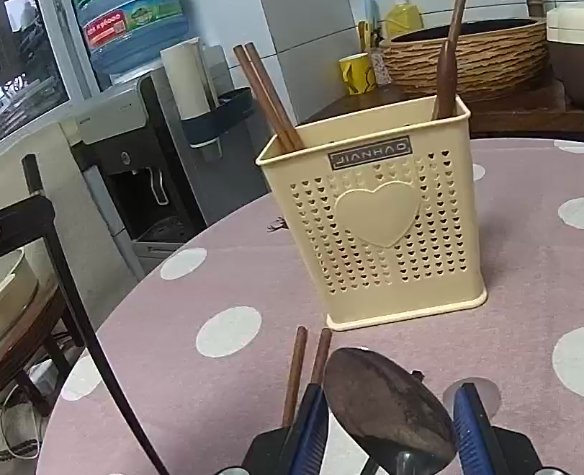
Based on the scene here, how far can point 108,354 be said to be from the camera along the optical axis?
1.504 feet

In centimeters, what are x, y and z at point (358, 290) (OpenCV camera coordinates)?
(5.2, 4.1, 33.9)

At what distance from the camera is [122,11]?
34.52 inches

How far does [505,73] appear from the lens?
0.74 metres

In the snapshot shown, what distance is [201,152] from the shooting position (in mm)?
1032

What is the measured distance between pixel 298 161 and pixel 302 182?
16 mm

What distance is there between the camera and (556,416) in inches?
8.42

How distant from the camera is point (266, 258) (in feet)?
1.68

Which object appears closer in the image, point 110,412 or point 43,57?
point 110,412

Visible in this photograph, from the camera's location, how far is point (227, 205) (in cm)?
112.6

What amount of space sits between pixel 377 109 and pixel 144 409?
318mm

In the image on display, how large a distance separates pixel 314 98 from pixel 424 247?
88.7 centimetres

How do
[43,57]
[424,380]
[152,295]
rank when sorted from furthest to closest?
[43,57], [152,295], [424,380]

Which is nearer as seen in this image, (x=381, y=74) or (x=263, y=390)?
(x=263, y=390)

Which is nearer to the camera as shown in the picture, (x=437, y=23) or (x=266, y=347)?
(x=266, y=347)

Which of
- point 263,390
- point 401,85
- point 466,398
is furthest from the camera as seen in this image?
point 401,85

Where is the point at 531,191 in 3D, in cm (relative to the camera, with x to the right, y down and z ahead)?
(26.5, -5.7, 44.5)

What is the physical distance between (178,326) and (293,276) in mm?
134

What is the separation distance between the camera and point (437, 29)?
999mm

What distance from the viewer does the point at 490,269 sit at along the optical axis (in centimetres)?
35.8

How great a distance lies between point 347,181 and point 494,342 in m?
0.15

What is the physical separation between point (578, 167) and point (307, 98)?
0.76 metres

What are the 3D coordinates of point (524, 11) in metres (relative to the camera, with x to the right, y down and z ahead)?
(0.572, -0.623, 0.949)
